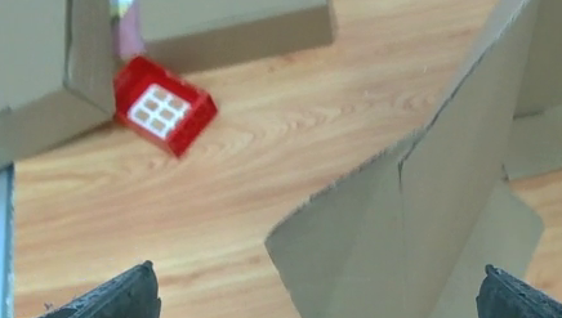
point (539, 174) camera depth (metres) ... 0.49
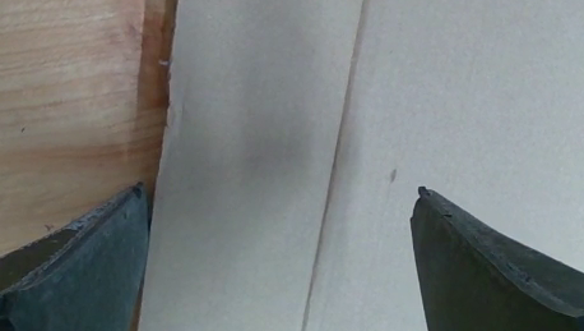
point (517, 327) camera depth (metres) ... 0.08
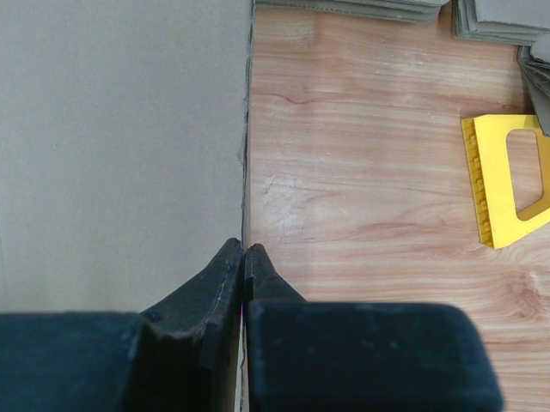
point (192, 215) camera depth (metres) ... 0.25
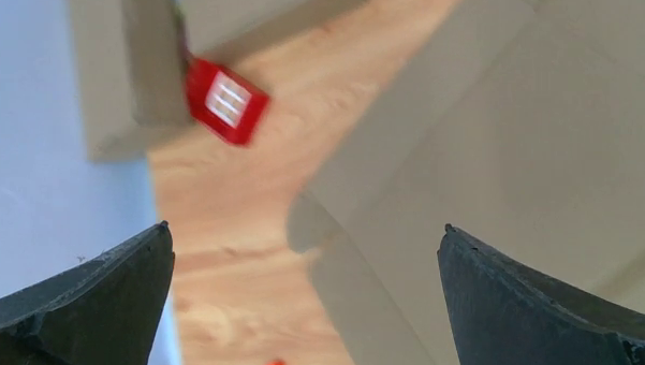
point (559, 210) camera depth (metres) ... 0.37
